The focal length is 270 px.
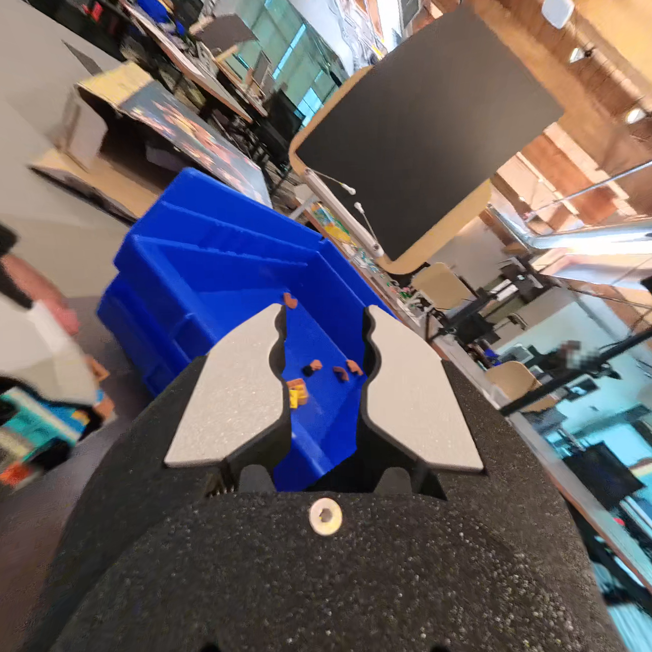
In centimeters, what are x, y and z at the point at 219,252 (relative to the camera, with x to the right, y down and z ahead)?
(-9.2, -6.3, 23.5)

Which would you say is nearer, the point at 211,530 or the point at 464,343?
the point at 211,530

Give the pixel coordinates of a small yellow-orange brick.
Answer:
(295, 392)

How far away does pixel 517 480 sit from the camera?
2.37 inches

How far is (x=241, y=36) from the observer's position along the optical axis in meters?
2.231

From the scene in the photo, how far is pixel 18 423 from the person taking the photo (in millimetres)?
107

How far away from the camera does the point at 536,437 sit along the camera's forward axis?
6.517 feet

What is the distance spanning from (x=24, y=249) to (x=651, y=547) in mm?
6354

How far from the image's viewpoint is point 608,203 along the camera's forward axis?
416.1 cm

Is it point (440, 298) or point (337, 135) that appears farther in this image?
point (440, 298)

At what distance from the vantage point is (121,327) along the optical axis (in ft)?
0.630

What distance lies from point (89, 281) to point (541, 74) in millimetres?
5011

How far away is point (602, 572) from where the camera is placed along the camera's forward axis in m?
2.903

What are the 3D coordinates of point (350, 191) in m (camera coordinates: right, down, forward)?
(0.046, -0.249, 0.505)

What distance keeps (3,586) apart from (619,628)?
5.154 meters

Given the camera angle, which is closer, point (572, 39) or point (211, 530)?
point (211, 530)

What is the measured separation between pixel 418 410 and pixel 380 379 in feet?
0.048

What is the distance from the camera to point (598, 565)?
2890mm

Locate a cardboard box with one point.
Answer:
(116, 116)

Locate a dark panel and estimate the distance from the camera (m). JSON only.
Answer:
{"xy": [423, 134], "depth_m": 0.490}
